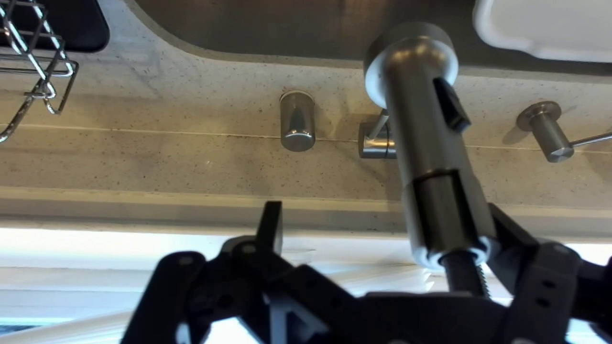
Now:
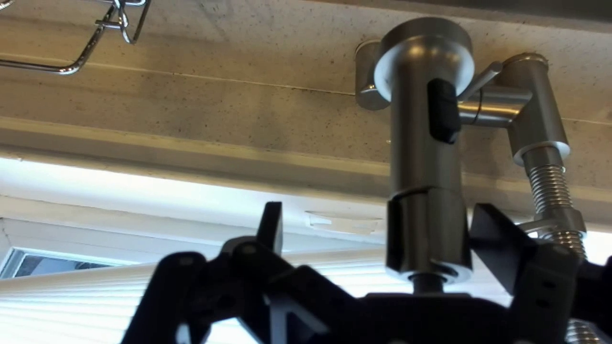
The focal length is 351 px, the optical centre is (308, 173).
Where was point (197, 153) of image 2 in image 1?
[136, 204]
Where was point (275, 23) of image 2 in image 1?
[203, 80]
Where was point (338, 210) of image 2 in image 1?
hidden
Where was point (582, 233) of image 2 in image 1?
hidden
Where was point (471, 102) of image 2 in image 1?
[380, 138]
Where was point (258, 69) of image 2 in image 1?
[193, 121]
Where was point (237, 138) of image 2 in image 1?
[175, 186]
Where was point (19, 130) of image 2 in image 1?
out of view
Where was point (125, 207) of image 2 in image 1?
[65, 263]
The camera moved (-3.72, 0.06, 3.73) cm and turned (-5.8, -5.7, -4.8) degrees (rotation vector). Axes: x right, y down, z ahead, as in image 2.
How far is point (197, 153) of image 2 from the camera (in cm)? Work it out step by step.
Same point in image 1: (136, 204)
Lens distortion: small
Corrected for the turn = (136, 204) rotated by (5.8, 5.7, 4.8) degrees = (177, 155)
Parallax in x = 177 - 197 = -20 px
Pixels from centre = 177 - 308 = -131 px
Depth = (focal length * move right - pixels from centre * move ahead) / parallax = (351 * (-3.72) - (-131) * 3.73) / (-20) = (-1305.72 - (-488.63)) / (-20) = -817.09 / (-20) = 40.9 cm
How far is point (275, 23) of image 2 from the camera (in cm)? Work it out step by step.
Same point in image 1: (203, 80)
Lens distortion: small
Corrected for the turn = (203, 80) rotated by (5.8, 5.7, 4.8) degrees = (247, 36)
Parallax in x = 247 - 275 = -28 px
Pixels from centre = 247 - 308 = -61 px
Depth = (focal length * move right - pixels from centre * move ahead) / parallax = (351 * (-3.72) - (-61) * 3.73) / (-28) = (-1305.72 - (-227.53)) / (-28) = -1078.19 / (-28) = 38.5 cm
